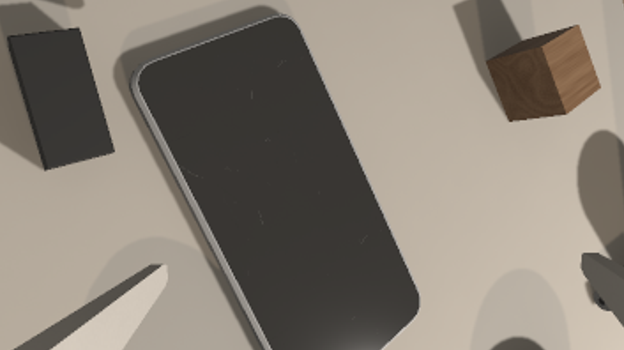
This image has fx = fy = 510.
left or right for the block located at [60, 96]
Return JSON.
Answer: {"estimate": "left"}
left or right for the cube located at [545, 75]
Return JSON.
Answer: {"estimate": "right"}
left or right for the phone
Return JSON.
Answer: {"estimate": "left"}
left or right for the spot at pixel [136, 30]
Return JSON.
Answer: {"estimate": "left"}
